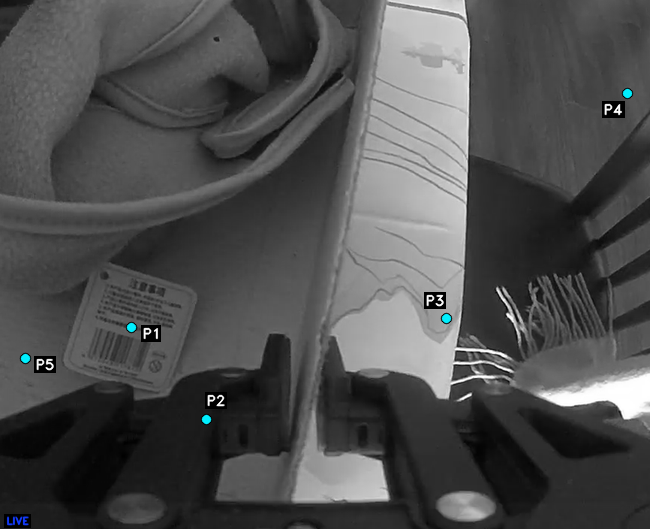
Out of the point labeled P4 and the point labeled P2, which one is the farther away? The point labeled P4
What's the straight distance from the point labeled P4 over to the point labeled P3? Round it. 56 inches
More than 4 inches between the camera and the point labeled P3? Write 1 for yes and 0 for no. 1
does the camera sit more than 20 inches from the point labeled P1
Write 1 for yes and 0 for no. 0
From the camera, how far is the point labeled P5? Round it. 8 inches
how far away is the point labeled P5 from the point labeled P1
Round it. 2 inches
